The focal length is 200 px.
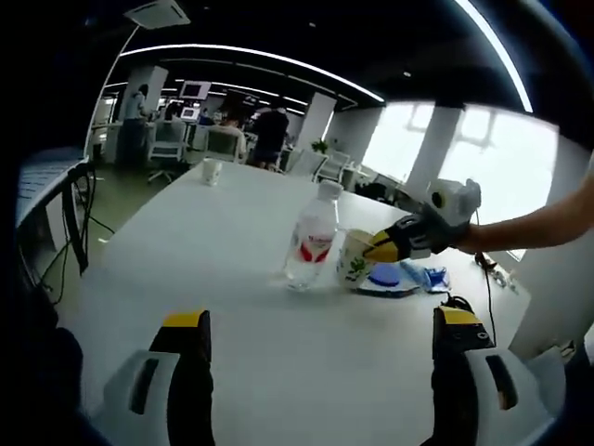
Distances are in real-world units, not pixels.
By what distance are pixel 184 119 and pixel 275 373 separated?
356.4 cm

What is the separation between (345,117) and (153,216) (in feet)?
21.085

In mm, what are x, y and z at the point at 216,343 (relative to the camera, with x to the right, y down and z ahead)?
(-112, 130, 174)

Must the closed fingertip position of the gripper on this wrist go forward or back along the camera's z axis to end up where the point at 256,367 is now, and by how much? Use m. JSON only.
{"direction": "forward", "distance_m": 0.044}

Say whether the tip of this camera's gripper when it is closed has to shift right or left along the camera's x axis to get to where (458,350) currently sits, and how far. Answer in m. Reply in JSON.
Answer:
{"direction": "right", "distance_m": 0.063}

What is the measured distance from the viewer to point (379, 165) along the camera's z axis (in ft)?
12.954

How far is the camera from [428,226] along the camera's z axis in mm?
270

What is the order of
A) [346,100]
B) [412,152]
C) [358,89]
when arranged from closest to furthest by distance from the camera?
[412,152] → [358,89] → [346,100]

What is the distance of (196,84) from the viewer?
2.047 meters

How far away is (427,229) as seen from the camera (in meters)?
0.270

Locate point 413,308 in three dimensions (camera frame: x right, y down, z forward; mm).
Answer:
(206, 169, 352)

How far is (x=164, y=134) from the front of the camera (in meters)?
1.750

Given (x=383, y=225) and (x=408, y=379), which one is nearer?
(x=408, y=379)

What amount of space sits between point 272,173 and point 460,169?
105.01 inches

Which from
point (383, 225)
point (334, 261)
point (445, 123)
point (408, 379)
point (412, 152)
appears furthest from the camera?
point (412, 152)

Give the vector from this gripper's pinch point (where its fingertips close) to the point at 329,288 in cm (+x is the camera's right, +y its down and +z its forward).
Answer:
(2.8, 5.6, 21.6)

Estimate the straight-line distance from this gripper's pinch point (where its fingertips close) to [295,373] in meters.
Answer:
0.126

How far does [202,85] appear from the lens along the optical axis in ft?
6.838

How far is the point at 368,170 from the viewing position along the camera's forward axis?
4045 mm

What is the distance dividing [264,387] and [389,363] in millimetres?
174

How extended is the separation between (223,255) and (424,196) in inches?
123.98

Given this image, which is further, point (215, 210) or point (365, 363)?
point (215, 210)

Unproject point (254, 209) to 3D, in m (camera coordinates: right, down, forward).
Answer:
(-0.170, -0.053, 0.529)

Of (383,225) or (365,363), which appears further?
(383,225)

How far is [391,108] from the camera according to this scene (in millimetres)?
3740

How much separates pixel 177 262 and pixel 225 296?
0.341 ft

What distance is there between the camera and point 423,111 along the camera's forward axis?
285.9 cm
